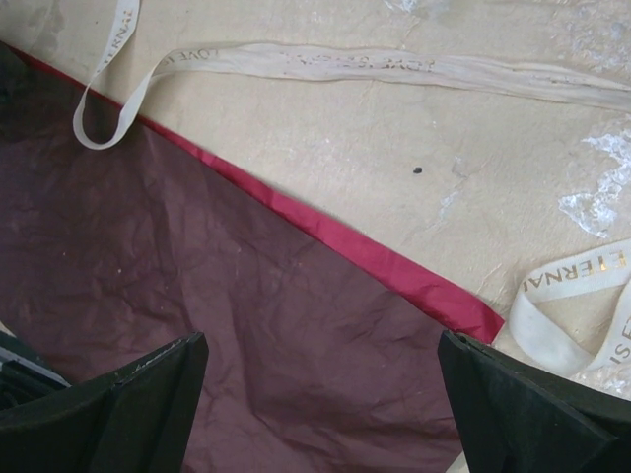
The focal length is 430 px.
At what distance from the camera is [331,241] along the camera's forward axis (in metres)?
0.31

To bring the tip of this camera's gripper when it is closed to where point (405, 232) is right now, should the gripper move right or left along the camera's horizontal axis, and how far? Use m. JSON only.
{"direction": "right", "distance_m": 0.059}

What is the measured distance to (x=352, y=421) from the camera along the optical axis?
31.9 cm

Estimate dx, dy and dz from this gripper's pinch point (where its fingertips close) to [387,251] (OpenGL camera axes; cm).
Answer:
(4.8, 2.7, -14.8)

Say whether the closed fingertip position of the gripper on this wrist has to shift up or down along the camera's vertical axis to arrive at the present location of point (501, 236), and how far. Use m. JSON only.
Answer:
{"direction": "up", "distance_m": 0.038}

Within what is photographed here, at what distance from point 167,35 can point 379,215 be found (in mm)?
225

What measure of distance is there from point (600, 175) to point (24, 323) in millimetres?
512

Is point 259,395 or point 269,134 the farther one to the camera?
point 259,395

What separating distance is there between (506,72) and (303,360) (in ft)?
0.79

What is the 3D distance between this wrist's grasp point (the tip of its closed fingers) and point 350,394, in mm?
189

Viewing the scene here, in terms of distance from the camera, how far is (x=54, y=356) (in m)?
0.42

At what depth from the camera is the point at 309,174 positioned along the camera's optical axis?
311 mm

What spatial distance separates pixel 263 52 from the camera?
1.019 ft

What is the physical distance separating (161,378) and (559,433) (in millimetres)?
88

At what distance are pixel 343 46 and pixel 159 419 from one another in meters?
0.26

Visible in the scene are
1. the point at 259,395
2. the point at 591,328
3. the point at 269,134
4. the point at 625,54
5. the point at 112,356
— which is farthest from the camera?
the point at 112,356

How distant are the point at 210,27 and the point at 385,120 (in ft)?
0.52

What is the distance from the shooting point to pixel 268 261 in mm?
330

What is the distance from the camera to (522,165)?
0.831 ft

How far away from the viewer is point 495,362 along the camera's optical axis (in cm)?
10.3

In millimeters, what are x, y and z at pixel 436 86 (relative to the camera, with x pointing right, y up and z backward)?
(76, 95, -268)

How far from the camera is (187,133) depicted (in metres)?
0.35

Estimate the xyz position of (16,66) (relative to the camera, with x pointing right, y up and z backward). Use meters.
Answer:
(-0.281, 0.160, -0.408)

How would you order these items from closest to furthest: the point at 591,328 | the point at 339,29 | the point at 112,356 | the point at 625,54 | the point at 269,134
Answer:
the point at 625,54 → the point at 591,328 → the point at 339,29 → the point at 269,134 → the point at 112,356

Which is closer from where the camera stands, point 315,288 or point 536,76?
point 536,76

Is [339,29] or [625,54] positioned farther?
[339,29]

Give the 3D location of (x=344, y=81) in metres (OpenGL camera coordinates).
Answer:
(0.020, 0.106, -0.291)
